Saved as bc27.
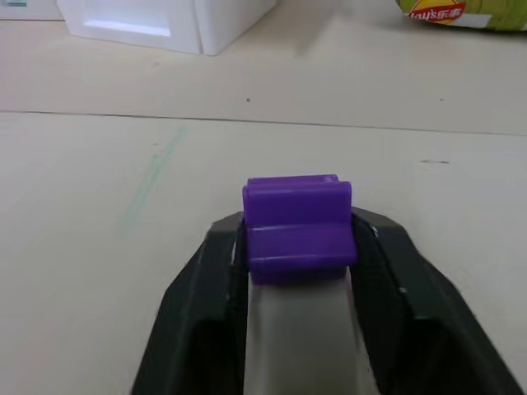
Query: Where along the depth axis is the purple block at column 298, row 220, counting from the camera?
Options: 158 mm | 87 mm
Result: 87 mm
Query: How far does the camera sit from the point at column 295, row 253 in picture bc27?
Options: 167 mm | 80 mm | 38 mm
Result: 80 mm
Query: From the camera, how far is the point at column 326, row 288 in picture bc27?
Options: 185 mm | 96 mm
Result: 96 mm
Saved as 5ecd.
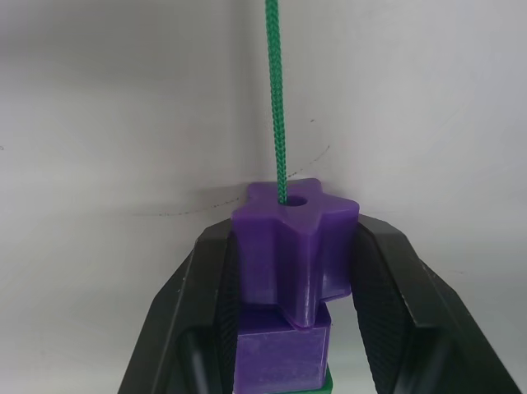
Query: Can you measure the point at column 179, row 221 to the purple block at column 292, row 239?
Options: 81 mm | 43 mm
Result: 43 mm
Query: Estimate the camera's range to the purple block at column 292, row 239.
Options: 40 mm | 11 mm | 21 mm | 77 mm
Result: 77 mm
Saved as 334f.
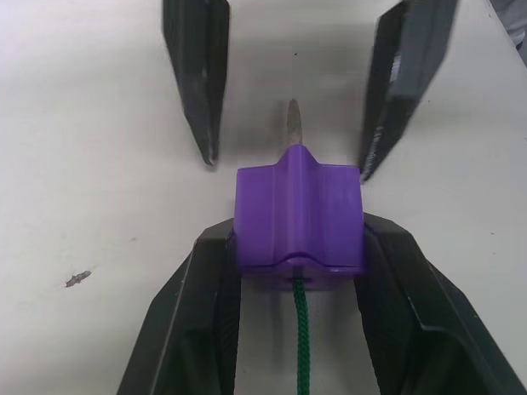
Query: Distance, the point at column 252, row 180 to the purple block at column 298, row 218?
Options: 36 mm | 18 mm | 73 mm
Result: 18 mm
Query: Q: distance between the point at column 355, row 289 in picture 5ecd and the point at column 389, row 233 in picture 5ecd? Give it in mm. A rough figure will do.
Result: 20 mm
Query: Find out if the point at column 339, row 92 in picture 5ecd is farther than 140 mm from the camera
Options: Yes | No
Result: No
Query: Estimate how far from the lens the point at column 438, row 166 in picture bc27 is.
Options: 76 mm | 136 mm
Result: 136 mm
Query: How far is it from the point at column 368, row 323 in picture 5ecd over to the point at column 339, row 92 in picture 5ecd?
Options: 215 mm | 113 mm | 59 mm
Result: 59 mm
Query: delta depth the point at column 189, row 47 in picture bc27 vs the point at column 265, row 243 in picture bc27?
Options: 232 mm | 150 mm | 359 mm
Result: 150 mm
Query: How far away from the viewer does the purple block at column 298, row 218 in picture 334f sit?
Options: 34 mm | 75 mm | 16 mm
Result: 75 mm
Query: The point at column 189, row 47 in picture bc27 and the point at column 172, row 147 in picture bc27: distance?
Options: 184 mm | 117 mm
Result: 117 mm
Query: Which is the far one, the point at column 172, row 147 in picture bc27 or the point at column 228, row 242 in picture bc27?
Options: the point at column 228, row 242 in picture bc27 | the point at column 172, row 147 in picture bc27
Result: the point at column 172, row 147 in picture bc27
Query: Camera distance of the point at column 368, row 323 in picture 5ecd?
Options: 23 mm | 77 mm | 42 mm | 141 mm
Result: 77 mm
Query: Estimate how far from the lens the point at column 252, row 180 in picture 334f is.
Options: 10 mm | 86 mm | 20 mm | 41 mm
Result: 86 mm
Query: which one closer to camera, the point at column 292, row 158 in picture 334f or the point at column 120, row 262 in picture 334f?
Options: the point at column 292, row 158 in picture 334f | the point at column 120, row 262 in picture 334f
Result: the point at column 292, row 158 in picture 334f
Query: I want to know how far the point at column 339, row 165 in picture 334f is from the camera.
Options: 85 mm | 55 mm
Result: 85 mm
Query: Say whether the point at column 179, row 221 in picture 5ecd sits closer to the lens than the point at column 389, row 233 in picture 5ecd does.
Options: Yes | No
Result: No
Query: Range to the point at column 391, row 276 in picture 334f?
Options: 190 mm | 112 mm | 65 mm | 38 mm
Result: 65 mm
